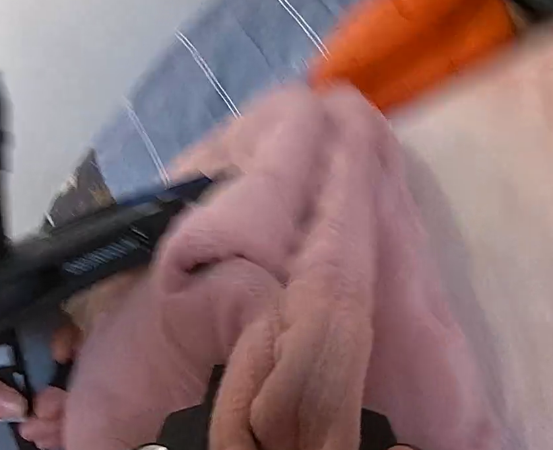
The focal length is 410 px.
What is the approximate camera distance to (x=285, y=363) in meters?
0.091

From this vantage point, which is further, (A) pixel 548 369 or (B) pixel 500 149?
(B) pixel 500 149

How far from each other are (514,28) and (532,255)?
0.215 meters

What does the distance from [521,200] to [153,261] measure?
0.178 metres

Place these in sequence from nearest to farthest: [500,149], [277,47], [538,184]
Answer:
[538,184]
[500,149]
[277,47]

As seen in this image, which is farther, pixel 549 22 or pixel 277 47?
pixel 277 47

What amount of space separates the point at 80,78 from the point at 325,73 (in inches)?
55.65

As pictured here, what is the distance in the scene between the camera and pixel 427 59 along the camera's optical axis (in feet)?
1.043

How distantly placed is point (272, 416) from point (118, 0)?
5.136ft

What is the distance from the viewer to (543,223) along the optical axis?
16.2 centimetres

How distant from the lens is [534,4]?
0.774 feet

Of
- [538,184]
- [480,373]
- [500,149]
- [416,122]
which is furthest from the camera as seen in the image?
[416,122]

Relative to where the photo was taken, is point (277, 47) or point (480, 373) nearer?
point (480, 373)

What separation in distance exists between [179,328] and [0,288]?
72 mm

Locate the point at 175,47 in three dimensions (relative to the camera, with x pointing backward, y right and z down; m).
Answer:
(-1.214, -0.324, -0.587)

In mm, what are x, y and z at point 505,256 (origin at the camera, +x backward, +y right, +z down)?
(-172, 109, 12)

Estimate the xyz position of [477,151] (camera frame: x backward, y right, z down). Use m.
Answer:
(-0.236, 0.128, -0.050)

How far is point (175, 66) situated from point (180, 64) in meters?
0.020

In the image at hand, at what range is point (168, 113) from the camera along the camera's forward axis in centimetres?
125.0

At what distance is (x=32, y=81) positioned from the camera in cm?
144.9

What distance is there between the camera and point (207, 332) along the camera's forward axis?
0.399 feet

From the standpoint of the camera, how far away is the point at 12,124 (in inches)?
62.11

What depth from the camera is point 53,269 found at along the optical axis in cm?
13.3
